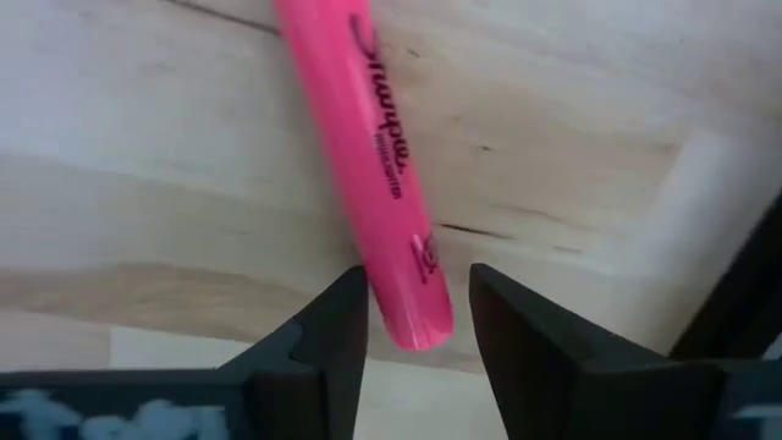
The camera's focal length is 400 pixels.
Question: How much should the hand move in the plane normal to the approach direction to point right at the pink marker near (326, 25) (cm)?
Answer: left: 2.1 / up: 6.2

